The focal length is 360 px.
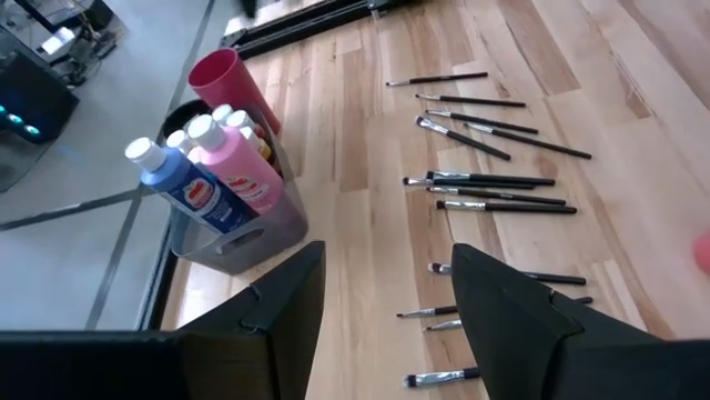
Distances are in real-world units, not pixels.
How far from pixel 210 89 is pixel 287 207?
19.0cm

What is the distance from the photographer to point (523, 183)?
1.226 feet

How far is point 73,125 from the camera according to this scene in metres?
2.880

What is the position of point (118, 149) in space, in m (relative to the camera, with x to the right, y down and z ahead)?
(-1.643, -0.371, 2.447)

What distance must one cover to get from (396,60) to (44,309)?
2.219 meters

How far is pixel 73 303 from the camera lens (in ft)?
5.796

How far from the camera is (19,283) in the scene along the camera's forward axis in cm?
200.7

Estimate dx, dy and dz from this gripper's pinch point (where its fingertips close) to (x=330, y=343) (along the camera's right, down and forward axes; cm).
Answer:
(-3.7, 12.1, 24.9)

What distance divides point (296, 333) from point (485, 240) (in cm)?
31.9

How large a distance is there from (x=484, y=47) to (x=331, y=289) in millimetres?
394

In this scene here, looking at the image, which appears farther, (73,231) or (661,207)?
(73,231)

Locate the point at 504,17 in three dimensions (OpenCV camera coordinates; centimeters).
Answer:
(21.7, -27.5, 52.6)

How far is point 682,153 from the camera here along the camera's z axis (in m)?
0.339

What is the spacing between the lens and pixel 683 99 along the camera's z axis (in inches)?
14.44

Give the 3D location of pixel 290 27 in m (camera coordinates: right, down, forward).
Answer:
(-0.134, -0.350, 0.712)

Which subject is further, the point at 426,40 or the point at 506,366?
the point at 426,40

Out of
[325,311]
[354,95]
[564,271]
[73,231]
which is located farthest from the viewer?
[73,231]

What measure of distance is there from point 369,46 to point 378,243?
1.208 feet

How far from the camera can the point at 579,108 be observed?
1.320ft

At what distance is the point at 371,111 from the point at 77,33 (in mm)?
4363

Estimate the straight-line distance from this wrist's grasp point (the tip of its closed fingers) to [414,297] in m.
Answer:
0.260

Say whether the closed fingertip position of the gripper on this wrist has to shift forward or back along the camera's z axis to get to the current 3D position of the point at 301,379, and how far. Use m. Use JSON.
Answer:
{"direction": "back", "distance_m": 0.029}

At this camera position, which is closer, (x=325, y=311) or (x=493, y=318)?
(x=493, y=318)

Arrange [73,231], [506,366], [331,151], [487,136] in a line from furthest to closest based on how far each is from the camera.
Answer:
[73,231], [331,151], [487,136], [506,366]

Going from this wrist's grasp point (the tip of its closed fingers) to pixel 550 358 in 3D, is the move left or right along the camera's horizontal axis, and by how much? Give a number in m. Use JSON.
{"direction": "right", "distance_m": 0.023}

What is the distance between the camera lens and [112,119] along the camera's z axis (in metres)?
2.708

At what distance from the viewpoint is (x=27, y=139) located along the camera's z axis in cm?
280.7
